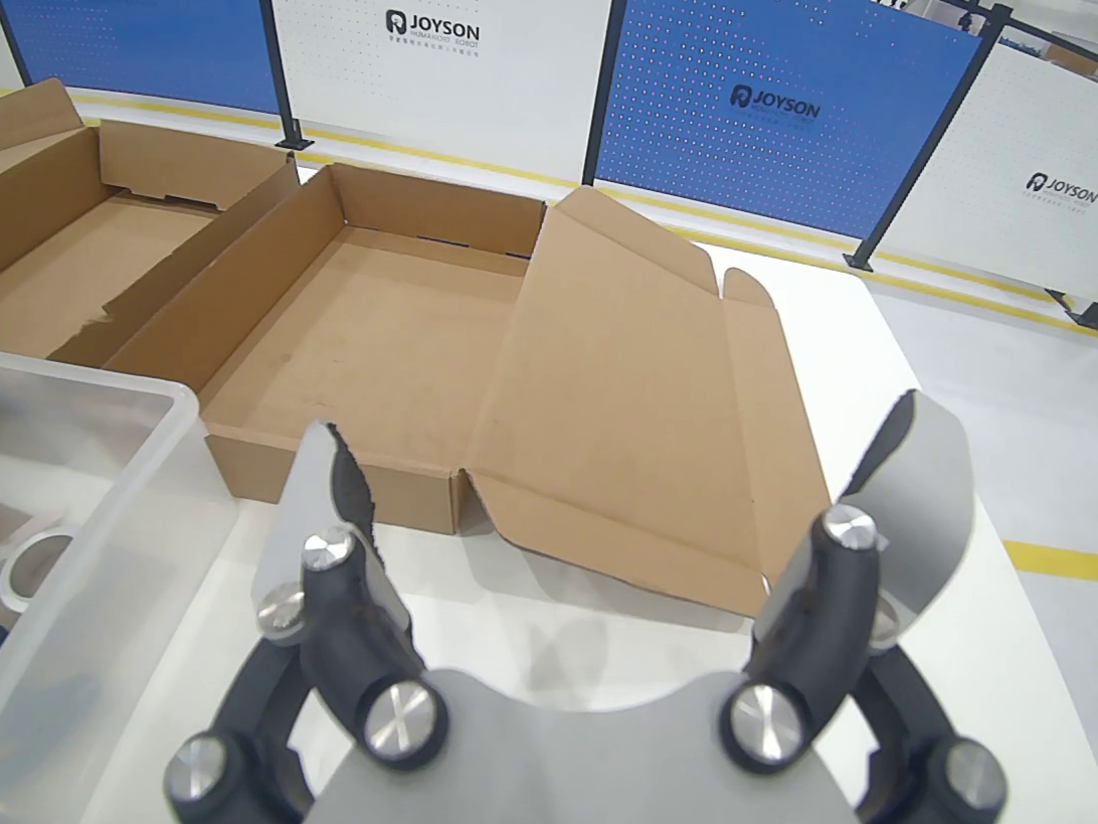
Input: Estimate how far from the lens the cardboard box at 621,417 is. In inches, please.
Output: 13.1 inches
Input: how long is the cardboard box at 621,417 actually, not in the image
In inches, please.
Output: 18.9 inches
